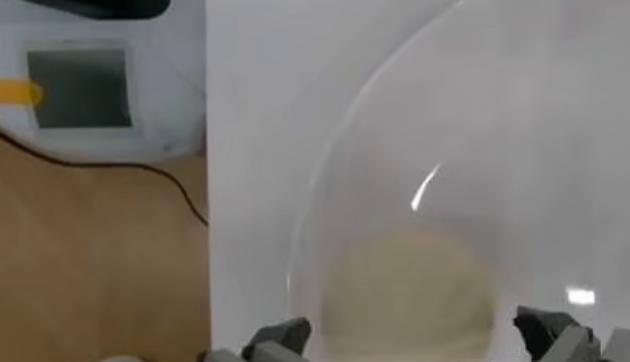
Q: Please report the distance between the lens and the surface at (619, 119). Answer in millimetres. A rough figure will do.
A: 220 mm
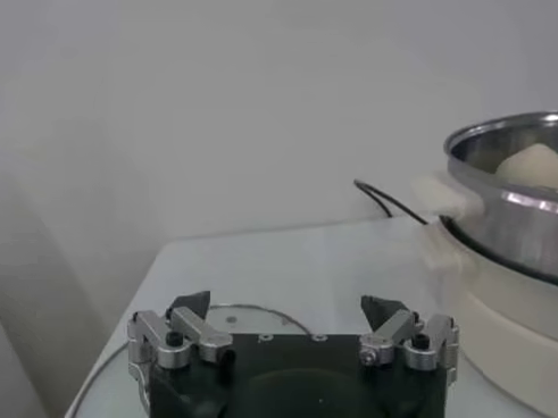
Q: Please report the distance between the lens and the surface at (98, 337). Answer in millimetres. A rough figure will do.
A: 844 mm
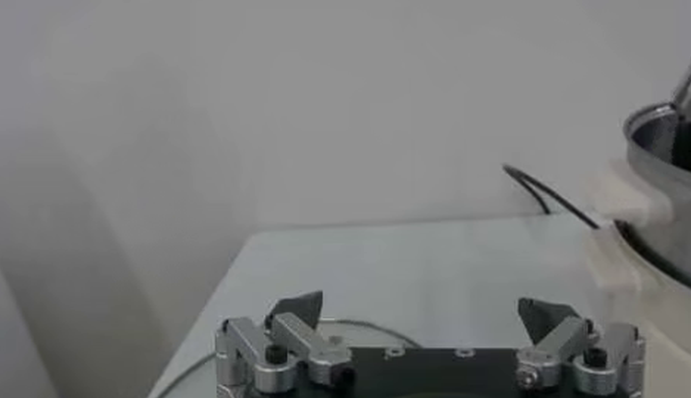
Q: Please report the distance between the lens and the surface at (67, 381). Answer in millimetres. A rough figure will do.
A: 937 mm
